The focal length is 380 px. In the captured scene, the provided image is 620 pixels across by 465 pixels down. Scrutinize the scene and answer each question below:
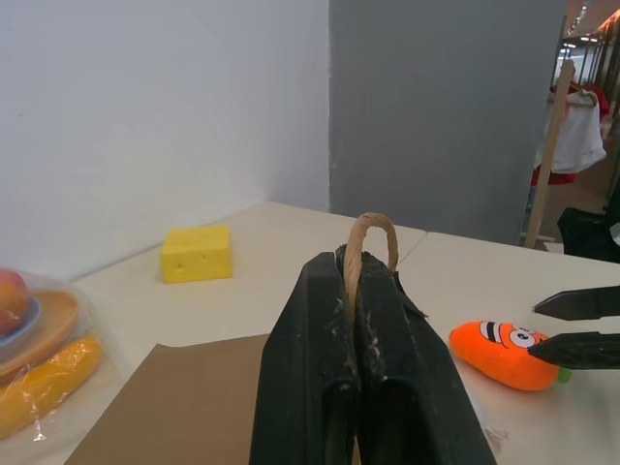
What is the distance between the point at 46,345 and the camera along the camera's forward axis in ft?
1.15

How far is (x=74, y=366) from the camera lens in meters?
0.35

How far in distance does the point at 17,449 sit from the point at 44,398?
0.04m

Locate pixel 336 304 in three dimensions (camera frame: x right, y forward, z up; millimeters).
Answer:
(5, 68, -13)

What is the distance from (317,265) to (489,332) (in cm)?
35.1

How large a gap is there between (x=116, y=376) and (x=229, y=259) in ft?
0.79

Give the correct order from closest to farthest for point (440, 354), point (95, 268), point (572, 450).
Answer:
1. point (440, 354)
2. point (572, 450)
3. point (95, 268)

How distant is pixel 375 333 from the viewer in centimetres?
6.2

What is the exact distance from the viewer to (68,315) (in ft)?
1.34

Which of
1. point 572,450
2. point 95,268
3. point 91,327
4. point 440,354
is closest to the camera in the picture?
point 440,354

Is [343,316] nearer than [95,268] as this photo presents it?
Yes

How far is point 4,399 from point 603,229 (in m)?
1.07

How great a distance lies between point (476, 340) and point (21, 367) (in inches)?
16.50

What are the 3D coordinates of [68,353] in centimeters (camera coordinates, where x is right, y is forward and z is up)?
(-22.7, 35.3, -11.2)

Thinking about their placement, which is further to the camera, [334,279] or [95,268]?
[95,268]

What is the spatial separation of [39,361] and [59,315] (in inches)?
3.12

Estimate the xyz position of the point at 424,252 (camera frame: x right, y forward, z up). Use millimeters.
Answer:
(196, 659, -33)

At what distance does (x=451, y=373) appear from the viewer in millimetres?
60

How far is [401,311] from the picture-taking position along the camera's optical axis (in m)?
0.07

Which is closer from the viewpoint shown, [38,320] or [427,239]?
[38,320]

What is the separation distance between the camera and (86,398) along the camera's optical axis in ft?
1.14

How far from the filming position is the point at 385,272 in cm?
7.7

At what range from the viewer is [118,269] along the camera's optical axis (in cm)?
61.6
